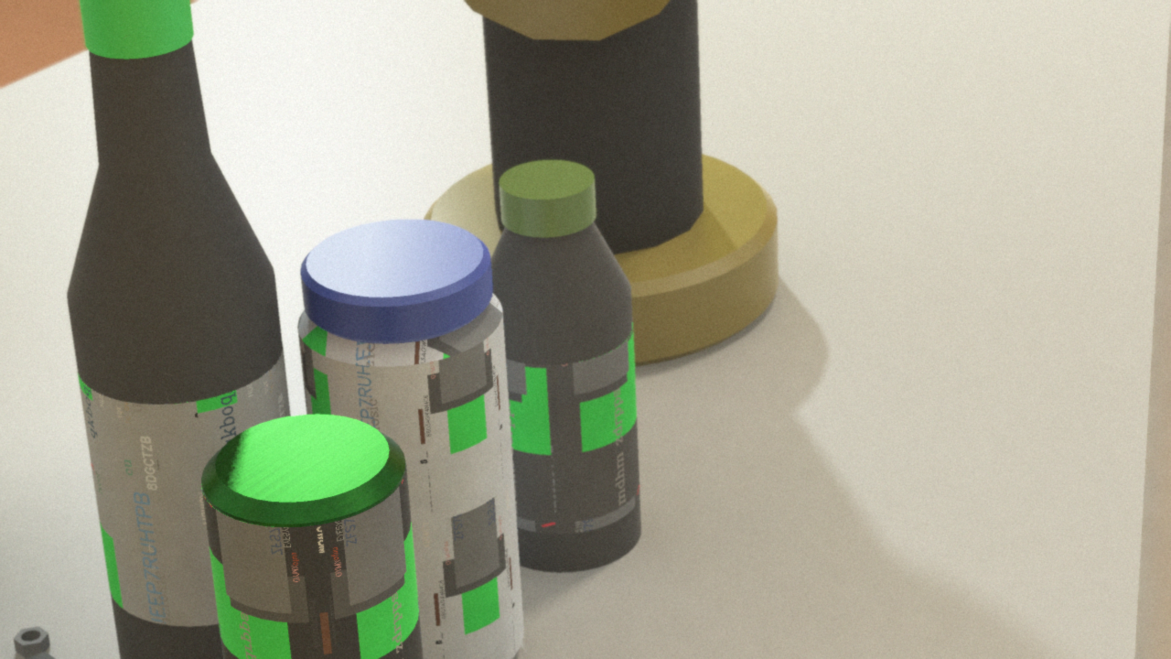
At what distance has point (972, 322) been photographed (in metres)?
1.052

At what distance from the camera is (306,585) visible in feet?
2.304

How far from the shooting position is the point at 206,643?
0.821m

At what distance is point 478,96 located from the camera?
1.272 meters

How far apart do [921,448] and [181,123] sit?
0.324 metres

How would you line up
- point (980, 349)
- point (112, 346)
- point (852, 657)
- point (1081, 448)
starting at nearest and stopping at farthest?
1. point (112, 346)
2. point (852, 657)
3. point (1081, 448)
4. point (980, 349)

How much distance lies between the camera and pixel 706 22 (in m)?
1.341

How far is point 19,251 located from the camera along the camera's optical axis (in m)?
1.147

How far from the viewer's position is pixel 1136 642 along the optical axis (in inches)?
24.57

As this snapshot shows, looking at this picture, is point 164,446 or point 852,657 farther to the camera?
point 852,657

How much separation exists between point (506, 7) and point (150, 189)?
0.794 ft

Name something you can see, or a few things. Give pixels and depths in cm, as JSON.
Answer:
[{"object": "bottle", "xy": [566, 372], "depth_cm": 87.5}, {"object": "nut", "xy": [31, 642], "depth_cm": 87.8}]

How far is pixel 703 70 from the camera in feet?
4.222

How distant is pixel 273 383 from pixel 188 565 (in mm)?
59

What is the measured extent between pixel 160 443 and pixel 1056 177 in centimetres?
50.2

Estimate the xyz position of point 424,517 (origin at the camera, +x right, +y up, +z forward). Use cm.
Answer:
(-4.7, -5.5, 81.4)

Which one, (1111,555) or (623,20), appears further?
(623,20)

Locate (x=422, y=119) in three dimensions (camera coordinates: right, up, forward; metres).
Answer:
(-0.074, 0.095, 1.251)
